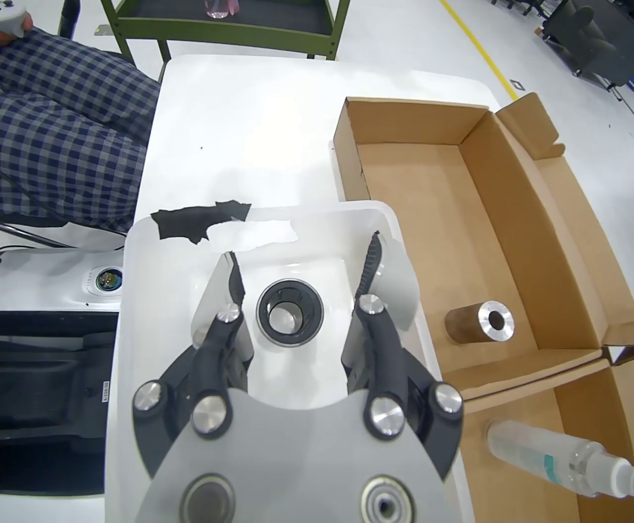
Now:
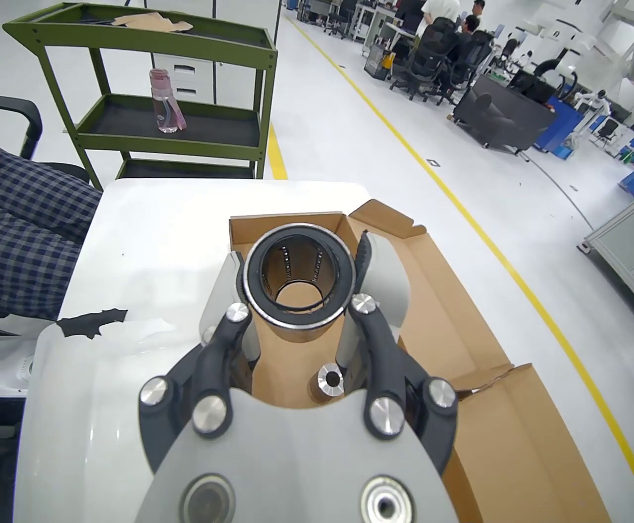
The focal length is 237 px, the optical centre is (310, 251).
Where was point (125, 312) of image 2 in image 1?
[247, 207]
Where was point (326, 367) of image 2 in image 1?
[489, 305]
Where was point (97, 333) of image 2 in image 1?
[204, 236]
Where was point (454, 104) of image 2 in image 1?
[545, 16]
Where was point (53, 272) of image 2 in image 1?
[114, 172]
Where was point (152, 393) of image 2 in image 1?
on the gripper
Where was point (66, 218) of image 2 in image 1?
[119, 110]
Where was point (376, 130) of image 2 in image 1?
[451, 37]
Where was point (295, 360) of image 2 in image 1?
[427, 293]
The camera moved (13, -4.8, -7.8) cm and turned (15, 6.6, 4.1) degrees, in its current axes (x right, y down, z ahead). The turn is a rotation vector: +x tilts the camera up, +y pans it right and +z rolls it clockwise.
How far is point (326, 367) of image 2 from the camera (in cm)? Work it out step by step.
In image 1: (489, 305)
Lens distortion: too large to triangulate
Estimated depth ≈ 29.3 cm
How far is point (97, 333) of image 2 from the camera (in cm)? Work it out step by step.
In image 1: (204, 236)
Lens distortion: too large to triangulate
Estimated depth ≈ 24.5 cm
